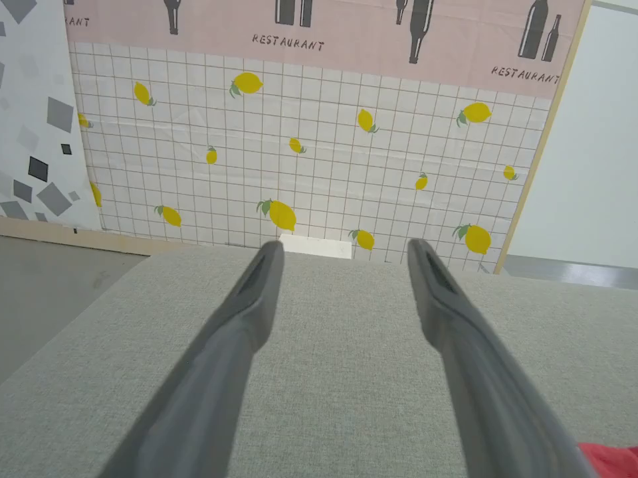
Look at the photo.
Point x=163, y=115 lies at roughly 88.7 cm from the camera.
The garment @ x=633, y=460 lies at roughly 21.7 cm from the camera.
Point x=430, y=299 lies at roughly 9.6 cm from the camera.
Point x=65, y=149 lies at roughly 95.1 cm from the camera.
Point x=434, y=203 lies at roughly 93.2 cm from the camera.
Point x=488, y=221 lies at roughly 93.9 cm from the camera.
